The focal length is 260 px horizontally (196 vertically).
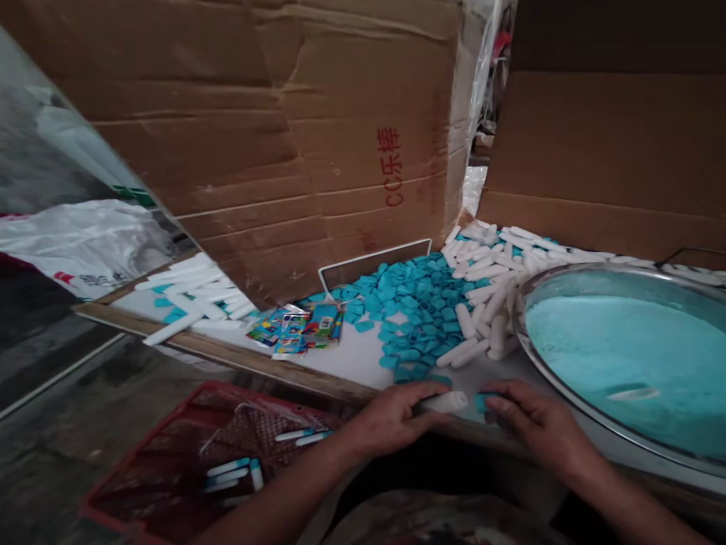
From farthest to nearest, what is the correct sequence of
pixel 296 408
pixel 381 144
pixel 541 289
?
pixel 296 408
pixel 541 289
pixel 381 144

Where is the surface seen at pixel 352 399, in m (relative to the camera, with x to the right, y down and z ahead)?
(-0.013, 0.235, 0.370)

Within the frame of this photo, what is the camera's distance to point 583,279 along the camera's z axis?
408 mm

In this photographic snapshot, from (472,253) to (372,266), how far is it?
0.218 metres

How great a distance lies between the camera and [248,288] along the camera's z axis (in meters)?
0.440

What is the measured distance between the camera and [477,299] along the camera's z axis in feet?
1.448

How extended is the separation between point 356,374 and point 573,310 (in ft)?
1.252

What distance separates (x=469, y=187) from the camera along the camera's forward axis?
848 millimetres

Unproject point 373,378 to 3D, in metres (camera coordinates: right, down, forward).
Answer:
(0.017, 0.206, 0.385)

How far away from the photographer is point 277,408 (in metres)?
0.831

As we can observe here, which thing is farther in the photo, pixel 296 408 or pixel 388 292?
pixel 296 408

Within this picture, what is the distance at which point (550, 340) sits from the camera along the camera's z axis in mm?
341

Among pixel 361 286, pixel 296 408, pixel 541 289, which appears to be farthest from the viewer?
pixel 296 408

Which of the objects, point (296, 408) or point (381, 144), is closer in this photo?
point (381, 144)

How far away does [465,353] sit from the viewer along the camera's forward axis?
382mm

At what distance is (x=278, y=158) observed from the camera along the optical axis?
0.334 meters

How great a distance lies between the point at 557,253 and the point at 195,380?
1.426m

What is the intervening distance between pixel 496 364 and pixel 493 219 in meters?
0.441

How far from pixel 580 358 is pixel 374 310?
1.125 ft

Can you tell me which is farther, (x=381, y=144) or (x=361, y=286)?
(x=361, y=286)

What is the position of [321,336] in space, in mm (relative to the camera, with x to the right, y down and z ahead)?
(-60, 135, 435)

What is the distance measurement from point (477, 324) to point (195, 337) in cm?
46.7

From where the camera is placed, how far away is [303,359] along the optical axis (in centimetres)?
43.3
